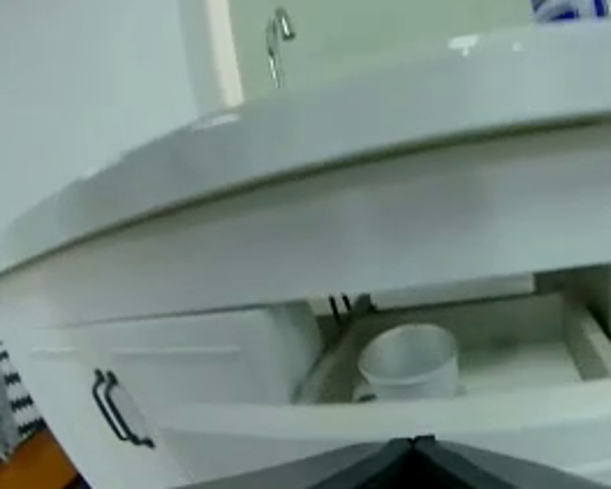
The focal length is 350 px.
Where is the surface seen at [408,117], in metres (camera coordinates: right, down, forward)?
(0.053, -0.070, 0.176)

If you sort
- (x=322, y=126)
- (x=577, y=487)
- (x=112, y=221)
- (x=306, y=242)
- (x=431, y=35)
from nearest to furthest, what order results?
(x=577, y=487) < (x=322, y=126) < (x=306, y=242) < (x=112, y=221) < (x=431, y=35)

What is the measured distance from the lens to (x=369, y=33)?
0.783 meters

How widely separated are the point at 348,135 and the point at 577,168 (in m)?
0.141

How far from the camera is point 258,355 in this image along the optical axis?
0.323 metres

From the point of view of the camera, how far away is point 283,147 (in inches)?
8.39

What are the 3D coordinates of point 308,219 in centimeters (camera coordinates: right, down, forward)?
(0.2, -1.8, 24.9)

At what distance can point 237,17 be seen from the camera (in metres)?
0.915

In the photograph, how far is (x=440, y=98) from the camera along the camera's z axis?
0.166 m

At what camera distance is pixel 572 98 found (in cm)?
13.4

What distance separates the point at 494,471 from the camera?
7.0cm

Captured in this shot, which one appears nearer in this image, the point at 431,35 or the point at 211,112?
the point at 431,35

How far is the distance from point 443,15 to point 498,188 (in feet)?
2.449

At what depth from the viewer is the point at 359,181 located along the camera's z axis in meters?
0.224

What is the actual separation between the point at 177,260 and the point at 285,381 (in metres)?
0.146

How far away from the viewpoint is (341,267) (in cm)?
25.4

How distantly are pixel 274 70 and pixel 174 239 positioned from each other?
480 mm

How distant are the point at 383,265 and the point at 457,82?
13.0 cm

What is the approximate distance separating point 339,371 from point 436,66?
280 mm

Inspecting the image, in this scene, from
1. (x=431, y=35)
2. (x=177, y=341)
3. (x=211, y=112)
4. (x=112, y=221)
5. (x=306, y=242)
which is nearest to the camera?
(x=306, y=242)

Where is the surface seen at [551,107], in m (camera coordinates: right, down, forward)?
(0.121, -0.074, 0.141)

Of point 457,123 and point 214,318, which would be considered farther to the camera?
point 214,318

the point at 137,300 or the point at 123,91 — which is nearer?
the point at 137,300
